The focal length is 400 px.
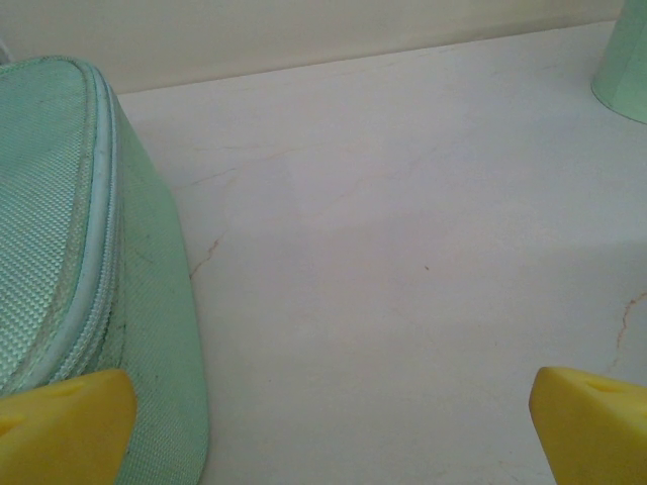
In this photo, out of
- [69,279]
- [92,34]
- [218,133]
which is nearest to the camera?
[69,279]

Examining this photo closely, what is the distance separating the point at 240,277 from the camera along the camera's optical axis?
0.695ft

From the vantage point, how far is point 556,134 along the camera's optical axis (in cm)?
26.1

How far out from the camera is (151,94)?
1.265ft

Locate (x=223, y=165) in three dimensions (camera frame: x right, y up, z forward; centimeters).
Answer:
(-7.2, 5.5, 28.6)

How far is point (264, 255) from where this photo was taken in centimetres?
22.1

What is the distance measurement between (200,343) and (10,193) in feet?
0.317

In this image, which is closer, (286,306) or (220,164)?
(286,306)

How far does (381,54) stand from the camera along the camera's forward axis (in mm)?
415

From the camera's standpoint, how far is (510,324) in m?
0.174

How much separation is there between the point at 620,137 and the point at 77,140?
0.302m

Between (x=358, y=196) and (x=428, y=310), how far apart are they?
8.9cm

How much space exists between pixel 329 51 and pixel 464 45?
0.441ft

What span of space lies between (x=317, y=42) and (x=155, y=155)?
0.694 feet

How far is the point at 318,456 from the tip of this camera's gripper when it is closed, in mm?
71

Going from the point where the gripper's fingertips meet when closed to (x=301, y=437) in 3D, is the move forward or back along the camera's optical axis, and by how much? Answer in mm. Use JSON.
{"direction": "forward", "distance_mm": 60}

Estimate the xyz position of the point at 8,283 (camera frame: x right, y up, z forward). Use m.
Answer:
(-0.081, -0.011, 0.101)

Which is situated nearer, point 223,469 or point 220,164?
point 223,469

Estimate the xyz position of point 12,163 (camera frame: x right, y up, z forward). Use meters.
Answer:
(-0.116, 0.029, 0.147)

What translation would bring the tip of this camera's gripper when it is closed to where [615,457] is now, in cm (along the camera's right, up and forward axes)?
(4.8, -0.2, -2.6)

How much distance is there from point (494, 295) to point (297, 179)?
142 millimetres

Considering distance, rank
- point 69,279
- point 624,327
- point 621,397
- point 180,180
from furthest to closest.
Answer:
point 180,180
point 624,327
point 69,279
point 621,397

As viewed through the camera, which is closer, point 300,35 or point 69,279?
point 69,279

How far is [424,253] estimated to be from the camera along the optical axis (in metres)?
0.207

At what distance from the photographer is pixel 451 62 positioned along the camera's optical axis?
351 mm

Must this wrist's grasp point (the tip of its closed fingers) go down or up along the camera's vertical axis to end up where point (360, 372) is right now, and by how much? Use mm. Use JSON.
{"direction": "down", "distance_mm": 20}

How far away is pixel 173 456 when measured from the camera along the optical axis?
5.04 inches
